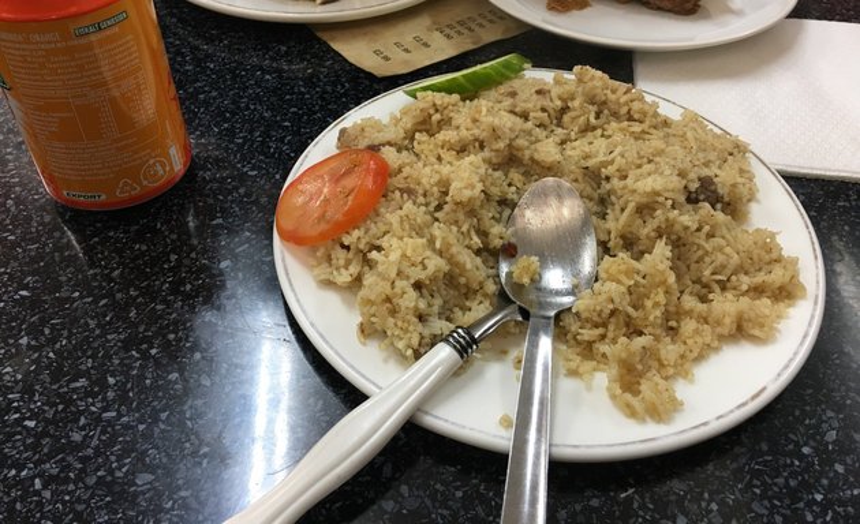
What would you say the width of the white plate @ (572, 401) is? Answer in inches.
8.6 in.
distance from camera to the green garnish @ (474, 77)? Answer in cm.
60.6 cm.
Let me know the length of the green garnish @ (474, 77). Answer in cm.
7.2 cm.
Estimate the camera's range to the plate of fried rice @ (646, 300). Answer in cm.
49.5 cm.
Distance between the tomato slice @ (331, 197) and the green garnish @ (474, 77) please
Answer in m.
0.127 m.
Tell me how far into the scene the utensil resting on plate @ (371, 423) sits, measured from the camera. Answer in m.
0.443 m.
